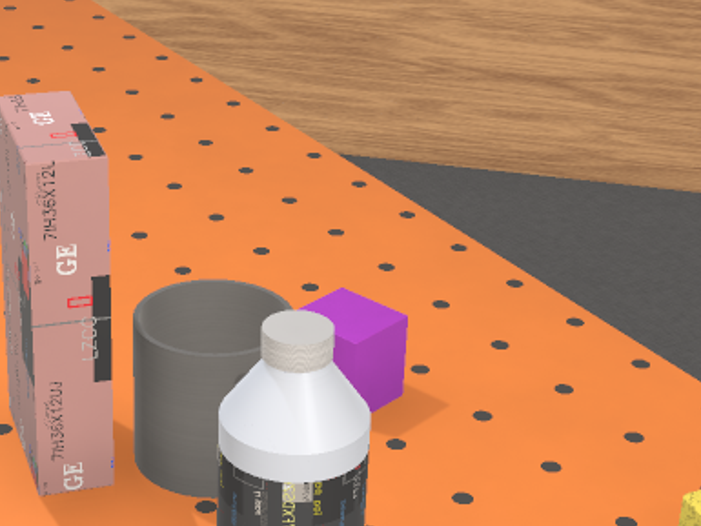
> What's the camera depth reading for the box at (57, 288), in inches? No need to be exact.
31 inches.
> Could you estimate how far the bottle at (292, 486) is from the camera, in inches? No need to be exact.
28 inches.
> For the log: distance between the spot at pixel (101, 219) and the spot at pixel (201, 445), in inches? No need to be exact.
5 inches.
